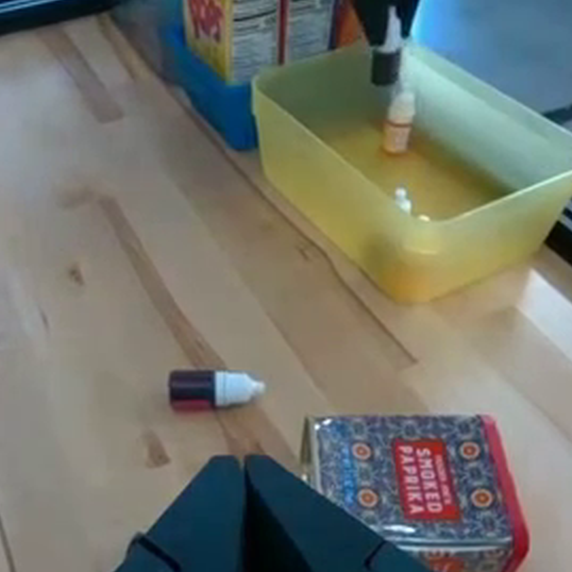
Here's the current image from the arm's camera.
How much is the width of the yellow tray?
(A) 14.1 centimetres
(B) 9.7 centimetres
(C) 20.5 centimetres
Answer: C
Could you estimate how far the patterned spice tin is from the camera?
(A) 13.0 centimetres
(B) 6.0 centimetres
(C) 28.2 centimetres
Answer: C
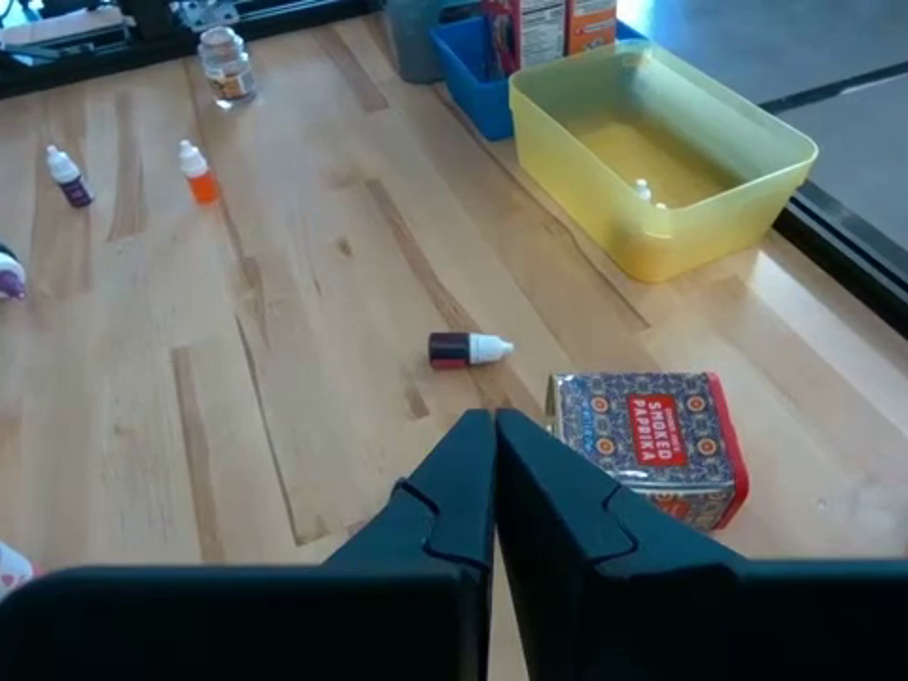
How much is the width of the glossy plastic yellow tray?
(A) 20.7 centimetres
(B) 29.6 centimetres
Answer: A
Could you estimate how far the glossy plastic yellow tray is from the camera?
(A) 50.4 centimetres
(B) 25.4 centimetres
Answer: A
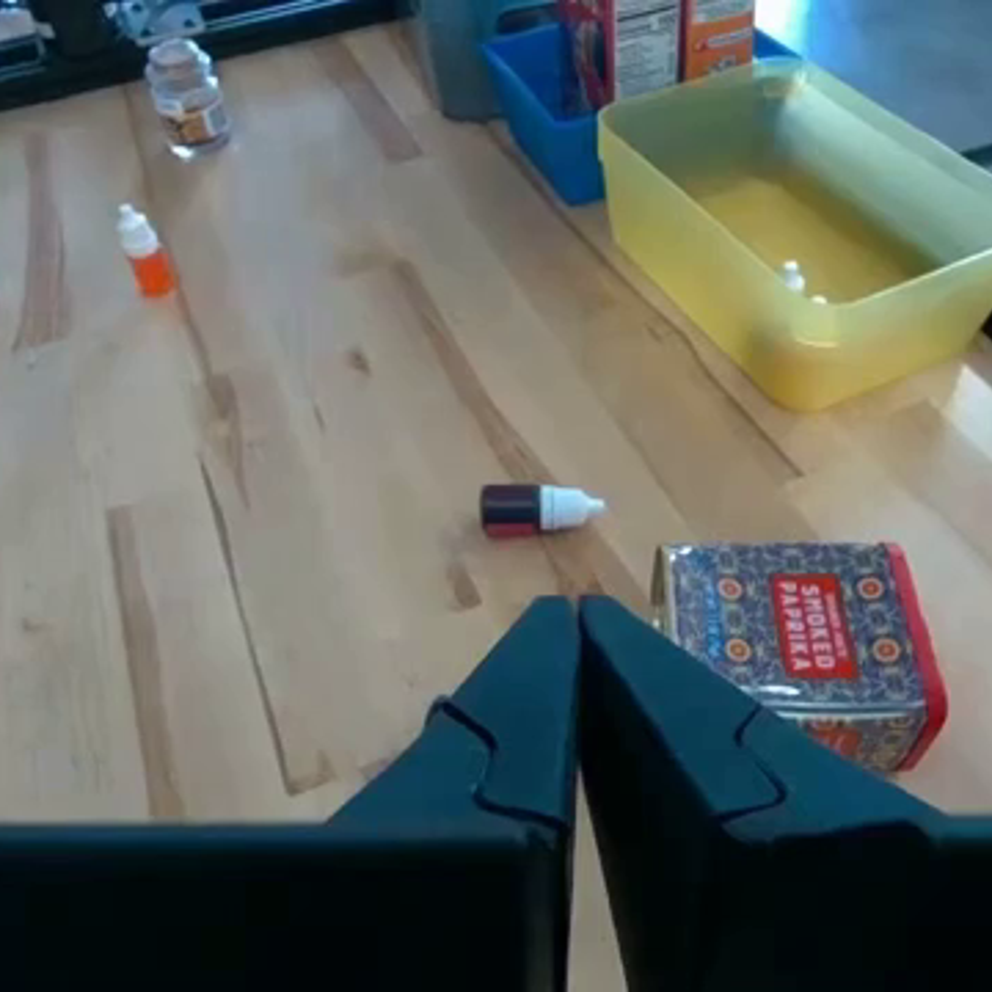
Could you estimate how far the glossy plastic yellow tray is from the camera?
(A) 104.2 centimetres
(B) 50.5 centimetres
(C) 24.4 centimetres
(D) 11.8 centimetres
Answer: B
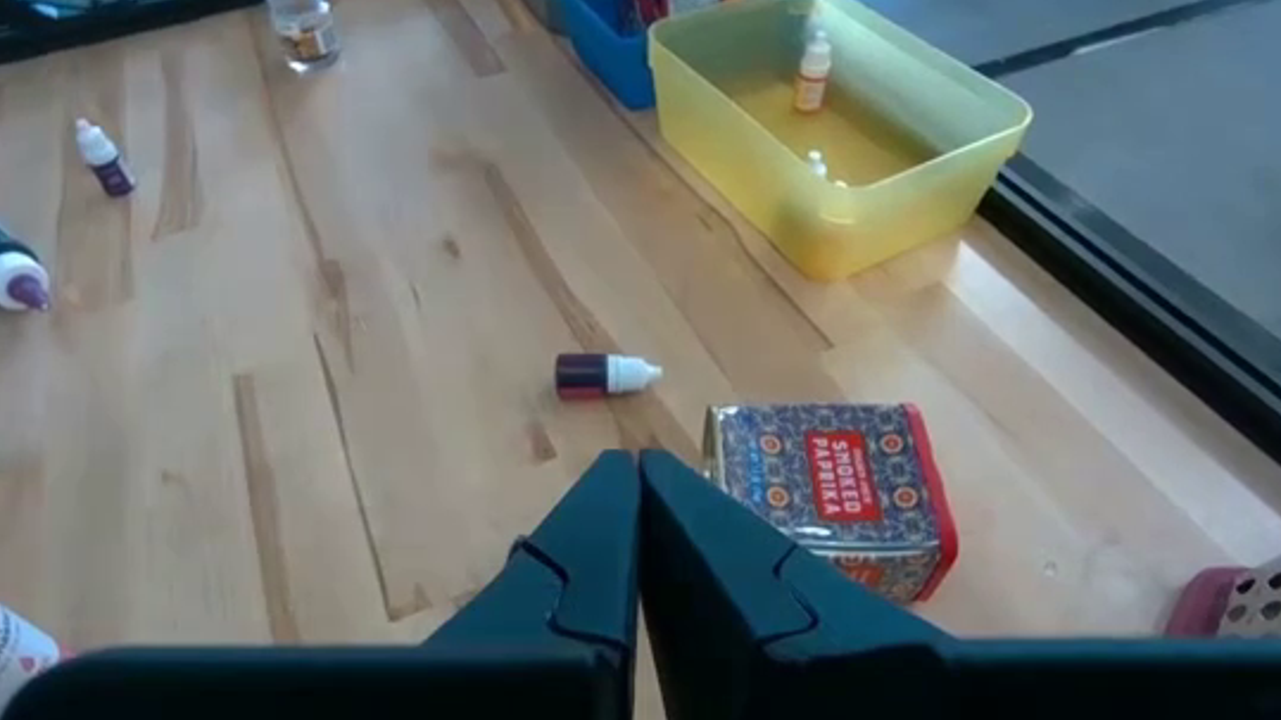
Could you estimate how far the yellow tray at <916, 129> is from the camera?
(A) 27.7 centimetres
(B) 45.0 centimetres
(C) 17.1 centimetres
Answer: B
